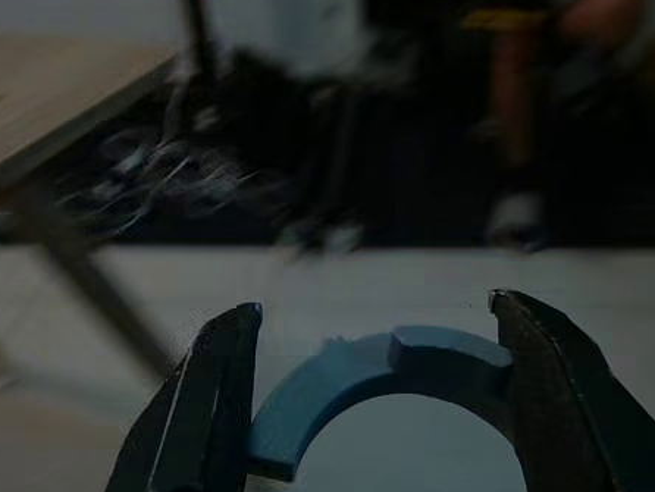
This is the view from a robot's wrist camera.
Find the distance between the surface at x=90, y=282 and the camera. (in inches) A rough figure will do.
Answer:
25 inches
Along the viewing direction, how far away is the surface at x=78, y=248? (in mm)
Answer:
599 millimeters
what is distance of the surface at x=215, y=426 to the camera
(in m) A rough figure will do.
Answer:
0.08 meters
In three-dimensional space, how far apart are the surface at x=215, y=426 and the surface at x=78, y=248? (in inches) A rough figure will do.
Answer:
23 inches
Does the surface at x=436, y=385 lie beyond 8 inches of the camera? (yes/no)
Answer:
no
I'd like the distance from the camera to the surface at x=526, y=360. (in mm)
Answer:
91 millimeters
